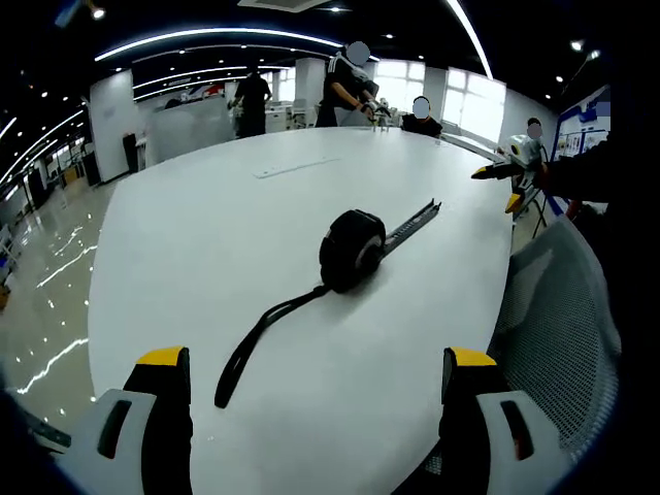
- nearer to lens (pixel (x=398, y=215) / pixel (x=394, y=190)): pixel (x=398, y=215)
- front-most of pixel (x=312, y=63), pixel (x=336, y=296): pixel (x=336, y=296)
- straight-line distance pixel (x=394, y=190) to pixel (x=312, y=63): 626 centimeters
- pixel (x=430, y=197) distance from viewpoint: 51 centimeters
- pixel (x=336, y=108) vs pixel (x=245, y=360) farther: pixel (x=336, y=108)
